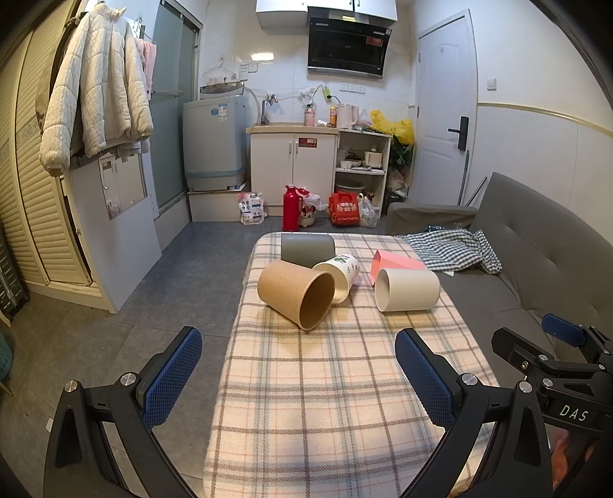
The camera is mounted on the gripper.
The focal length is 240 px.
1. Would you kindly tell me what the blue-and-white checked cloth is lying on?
On the grey sofa
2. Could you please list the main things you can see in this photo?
I can see several cups, a plaid-covered table, a grey sofa, a washing machine, a range hood, a white door and a hanging jacket.
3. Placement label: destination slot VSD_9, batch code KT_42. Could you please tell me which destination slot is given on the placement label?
The destination slot given is VSD_9.
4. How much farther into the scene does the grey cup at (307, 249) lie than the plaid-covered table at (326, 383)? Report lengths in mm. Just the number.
174
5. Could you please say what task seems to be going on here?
A two-armed gripper setup seems to be about to pick up or sort the items lying in front of it.
